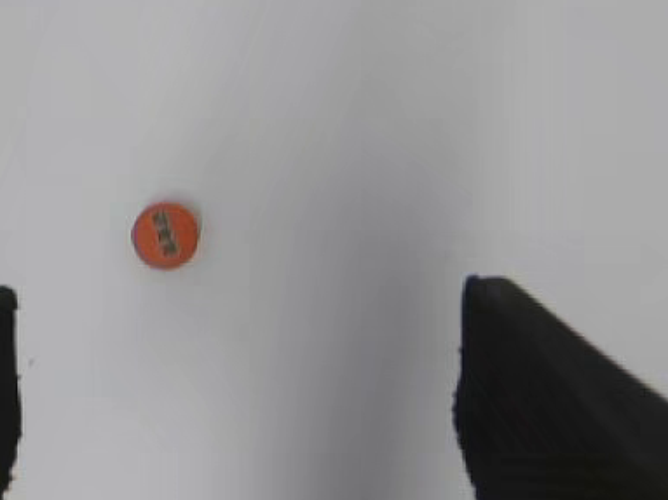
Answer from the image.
How far forward is the cap at x=164, y=234, measured from the fingertips along where the gripper points? A rough figure will do.
Answer:
about 23 cm
Work out how far left or right the cap at x=164, y=234 is from the claw. A rough figure will do.
Answer:
left: 3 cm
